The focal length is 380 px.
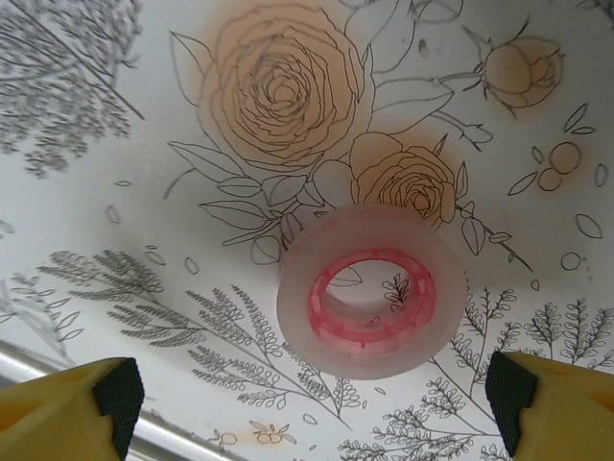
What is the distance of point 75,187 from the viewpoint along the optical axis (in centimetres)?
9.7

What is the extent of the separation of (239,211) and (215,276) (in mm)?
21

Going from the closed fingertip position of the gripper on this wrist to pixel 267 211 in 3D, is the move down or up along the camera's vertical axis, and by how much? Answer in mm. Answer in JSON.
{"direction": "up", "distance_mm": 41}

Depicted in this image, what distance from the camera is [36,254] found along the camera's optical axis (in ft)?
0.341

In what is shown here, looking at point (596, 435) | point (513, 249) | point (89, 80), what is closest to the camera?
point (596, 435)

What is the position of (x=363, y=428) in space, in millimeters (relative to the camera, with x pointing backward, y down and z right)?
(-134, 71, 19)

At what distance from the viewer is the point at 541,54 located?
87mm

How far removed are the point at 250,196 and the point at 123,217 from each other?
1.38 inches

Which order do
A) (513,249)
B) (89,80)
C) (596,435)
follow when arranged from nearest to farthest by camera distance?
(596,435)
(89,80)
(513,249)

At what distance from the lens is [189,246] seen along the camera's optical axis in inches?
4.10

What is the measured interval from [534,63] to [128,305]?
126 millimetres

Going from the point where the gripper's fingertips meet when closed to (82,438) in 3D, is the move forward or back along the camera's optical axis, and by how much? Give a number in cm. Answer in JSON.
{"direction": "back", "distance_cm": 2.2}

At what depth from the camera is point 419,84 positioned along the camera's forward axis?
0.089 meters

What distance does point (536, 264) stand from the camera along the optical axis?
10.9 cm

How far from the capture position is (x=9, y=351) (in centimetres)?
11.6

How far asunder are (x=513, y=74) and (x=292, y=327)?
3.35 inches

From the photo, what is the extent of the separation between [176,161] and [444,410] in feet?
0.396

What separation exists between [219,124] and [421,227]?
58 mm

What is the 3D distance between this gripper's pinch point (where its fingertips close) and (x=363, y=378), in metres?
0.025

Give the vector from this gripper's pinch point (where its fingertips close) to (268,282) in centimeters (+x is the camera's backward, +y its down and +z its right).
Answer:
(-1.6, -2.0, -1.3)

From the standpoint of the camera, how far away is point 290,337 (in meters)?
0.105

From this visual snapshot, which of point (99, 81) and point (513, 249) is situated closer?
point (99, 81)

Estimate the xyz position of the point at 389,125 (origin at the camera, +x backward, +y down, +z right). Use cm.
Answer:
(-9.3, -2.6, 2.0)

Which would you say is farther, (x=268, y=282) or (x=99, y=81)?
(x=268, y=282)

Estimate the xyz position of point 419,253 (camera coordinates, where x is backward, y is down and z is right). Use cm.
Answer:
(-9.8, 0.6, 2.9)

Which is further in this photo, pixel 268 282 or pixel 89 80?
pixel 268 282

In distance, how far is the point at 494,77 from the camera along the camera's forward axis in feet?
0.292
